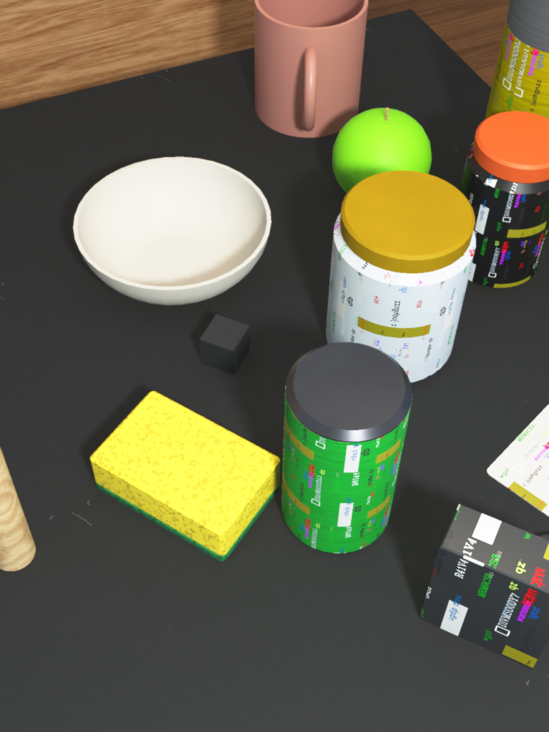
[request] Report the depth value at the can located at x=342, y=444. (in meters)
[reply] about 0.490 meters
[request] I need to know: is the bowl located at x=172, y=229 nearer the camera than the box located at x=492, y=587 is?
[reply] no
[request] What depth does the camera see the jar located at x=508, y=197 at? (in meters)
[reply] about 0.650 meters
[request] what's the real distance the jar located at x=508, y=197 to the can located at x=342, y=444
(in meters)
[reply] about 0.251 meters
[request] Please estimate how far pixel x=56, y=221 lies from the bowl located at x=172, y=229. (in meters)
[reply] about 0.093 meters
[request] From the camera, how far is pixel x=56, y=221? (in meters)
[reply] about 0.763 meters
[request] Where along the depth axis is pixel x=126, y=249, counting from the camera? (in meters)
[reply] about 0.735 meters
